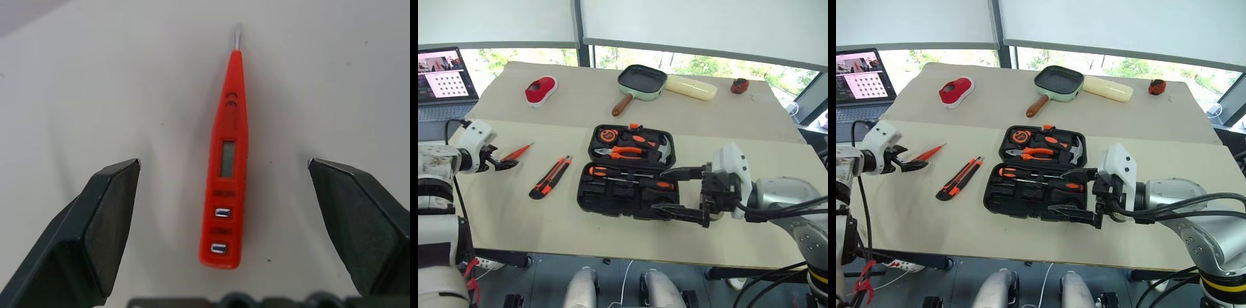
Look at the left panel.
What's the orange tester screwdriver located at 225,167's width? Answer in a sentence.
The orange tester screwdriver located at 225,167 is roughly 1.6 cm across.
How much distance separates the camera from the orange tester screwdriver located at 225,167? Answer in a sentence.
From where the picture was taken, the orange tester screwdriver located at 225,167 is about 10.7 cm away.
